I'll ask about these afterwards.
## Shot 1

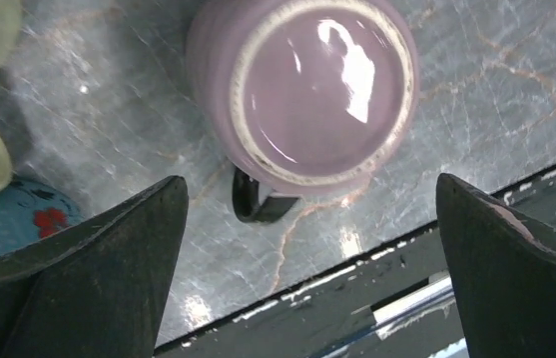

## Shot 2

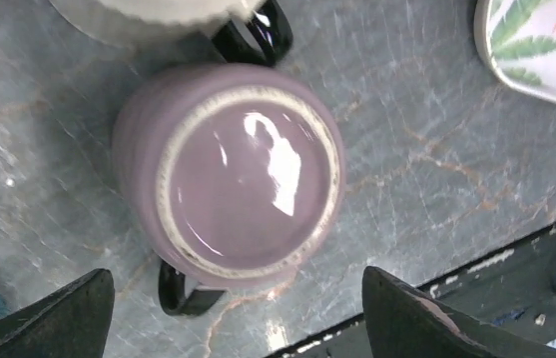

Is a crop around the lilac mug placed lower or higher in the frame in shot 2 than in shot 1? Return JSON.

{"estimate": "lower"}

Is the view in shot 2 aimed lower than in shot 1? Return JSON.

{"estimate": "no"}

